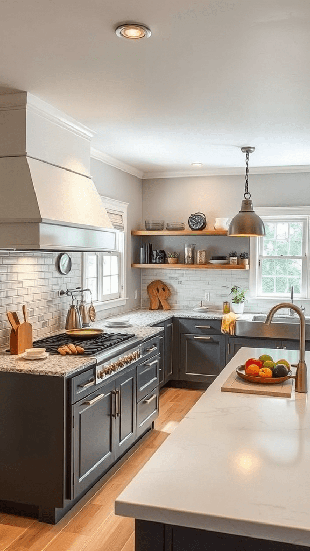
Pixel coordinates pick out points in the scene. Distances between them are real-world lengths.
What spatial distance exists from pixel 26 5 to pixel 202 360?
4.42 metres

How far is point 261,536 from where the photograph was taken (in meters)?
1.26

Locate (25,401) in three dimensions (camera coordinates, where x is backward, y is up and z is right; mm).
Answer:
(-3055, -760, -779)

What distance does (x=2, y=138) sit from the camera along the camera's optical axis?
3.36 m

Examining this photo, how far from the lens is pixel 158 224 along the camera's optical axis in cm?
639

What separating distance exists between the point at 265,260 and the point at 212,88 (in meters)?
3.34

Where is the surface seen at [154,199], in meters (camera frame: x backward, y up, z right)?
(-6.65, 1.00, -0.01)

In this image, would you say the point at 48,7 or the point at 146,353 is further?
the point at 146,353

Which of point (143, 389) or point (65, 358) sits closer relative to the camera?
point (65, 358)

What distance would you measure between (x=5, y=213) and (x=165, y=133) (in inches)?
69.9

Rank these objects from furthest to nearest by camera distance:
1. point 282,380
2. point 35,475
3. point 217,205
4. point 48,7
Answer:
point 217,205 > point 35,475 > point 282,380 > point 48,7

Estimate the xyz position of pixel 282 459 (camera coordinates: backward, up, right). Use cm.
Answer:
(-167, -61, 42)

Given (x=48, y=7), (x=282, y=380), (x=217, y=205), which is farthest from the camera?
(x=217, y=205)

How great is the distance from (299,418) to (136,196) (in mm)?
4731

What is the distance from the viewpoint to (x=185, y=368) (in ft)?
19.5

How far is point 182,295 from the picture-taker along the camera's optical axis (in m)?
6.56

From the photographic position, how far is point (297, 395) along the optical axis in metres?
2.46

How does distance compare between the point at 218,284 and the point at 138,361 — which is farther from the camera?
the point at 218,284

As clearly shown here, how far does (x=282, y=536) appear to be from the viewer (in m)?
1.25

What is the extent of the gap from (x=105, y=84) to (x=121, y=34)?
0.74 meters

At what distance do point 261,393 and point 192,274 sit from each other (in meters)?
4.09

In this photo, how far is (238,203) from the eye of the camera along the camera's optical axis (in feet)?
20.6

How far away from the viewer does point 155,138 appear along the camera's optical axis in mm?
4617
